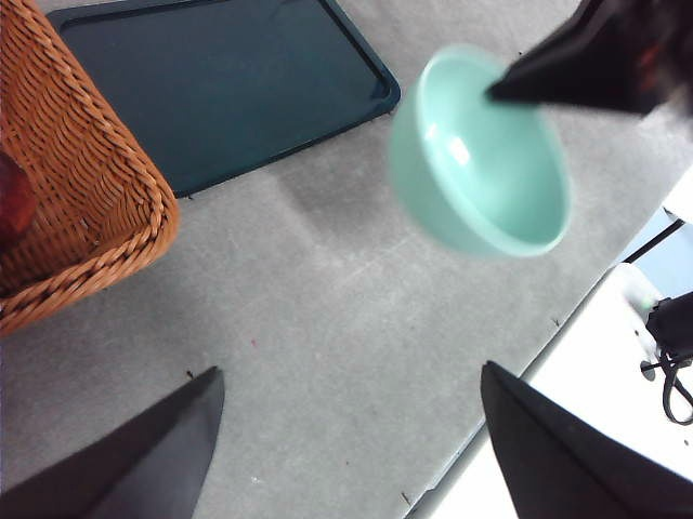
Query: With depth held fixed, what translation aligns the gripper with the bowl at <478, 164>? Report lengths in centimetres. Round it. Return JSON. Count left and down as positive.
Result: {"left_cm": -8, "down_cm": -1}
Query: How far should the end effector advance along its axis to be level with the wicker basket at <106, 215>? Report lengths in centimetres. Round it. Return JSON.
Result: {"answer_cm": 17}
Query: tcp to the bowl at <478, 164> along the approach axis, how far
Report lengths in centimetres. Round it. Return JSON.
Result: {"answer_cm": 23}
Query: Side offset from my fingertips to the wicker basket at <106, 215>? Report lengths in centimetres. Round it. Return JSON. Positive means left.
Result: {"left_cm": 14}
